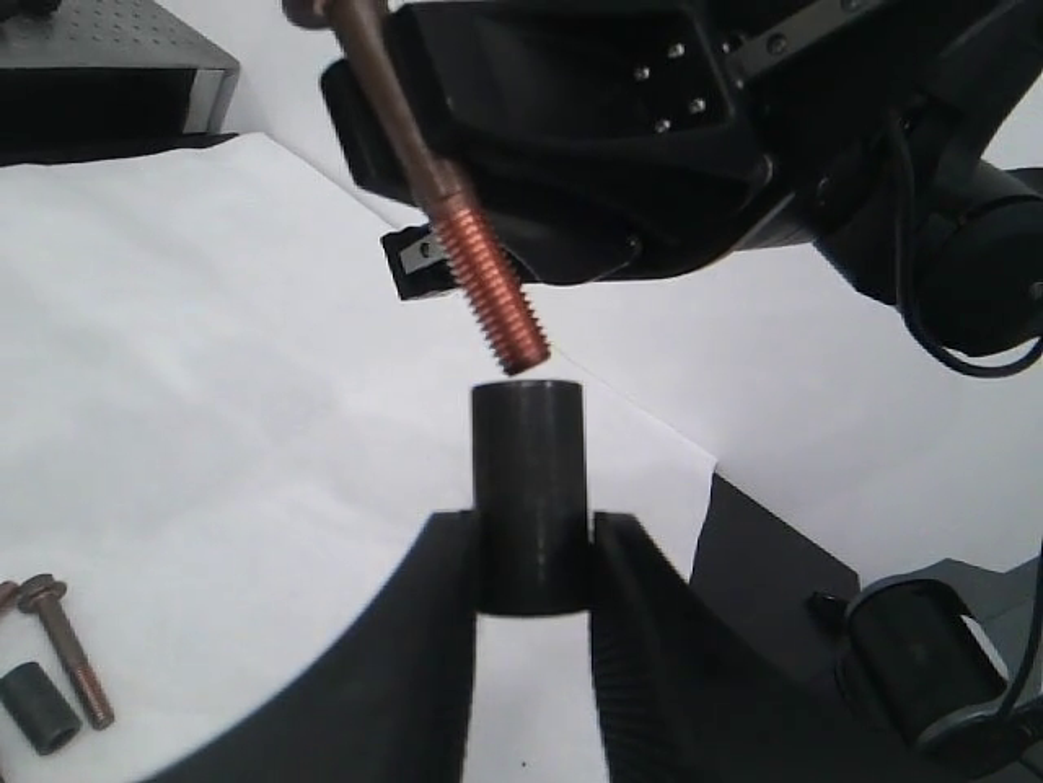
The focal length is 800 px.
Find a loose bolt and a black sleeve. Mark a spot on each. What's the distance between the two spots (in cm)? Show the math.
Loose bolt: at (66, 641), depth ≈ 35.2 cm
Black sleeve: at (530, 491), depth ≈ 11.8 cm
Difference across the image ≈ 22.4 cm
Depth difference = 35.2 - 11.8 = 23.4 cm
Distance = √(difference across the image² + depth difference²) = √(22.4² + 23.4²) = 32.4 cm
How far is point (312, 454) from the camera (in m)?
0.53
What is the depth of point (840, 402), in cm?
74.8
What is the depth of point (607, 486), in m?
0.68
